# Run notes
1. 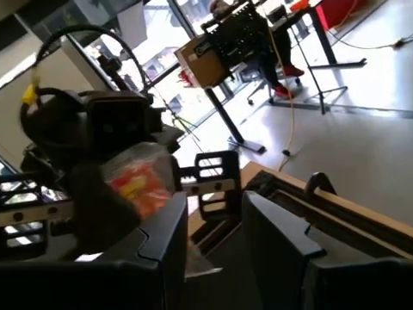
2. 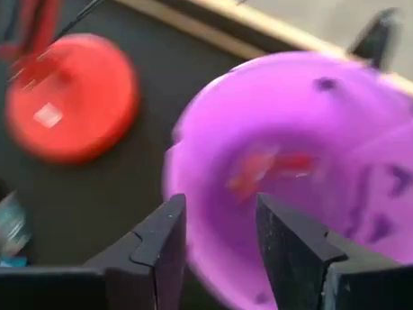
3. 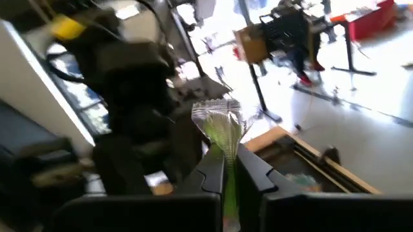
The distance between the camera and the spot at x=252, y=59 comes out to 7.6 ft.
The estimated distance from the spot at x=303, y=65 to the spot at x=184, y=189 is 11.0 ft.
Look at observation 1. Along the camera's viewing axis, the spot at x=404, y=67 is 8.1 ft out.
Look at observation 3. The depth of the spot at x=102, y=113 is 11.6 ft.
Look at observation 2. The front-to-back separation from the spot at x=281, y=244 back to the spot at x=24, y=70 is 0.6 ft.
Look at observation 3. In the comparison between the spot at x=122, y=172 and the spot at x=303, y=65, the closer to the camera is the spot at x=122, y=172.
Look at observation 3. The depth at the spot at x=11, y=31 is 9.1 ft.
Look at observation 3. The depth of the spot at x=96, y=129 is 11.8 ft.
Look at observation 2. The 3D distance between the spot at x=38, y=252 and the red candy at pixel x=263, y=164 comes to 0.9 ft.
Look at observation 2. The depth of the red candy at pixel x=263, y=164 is 1.0 ft.
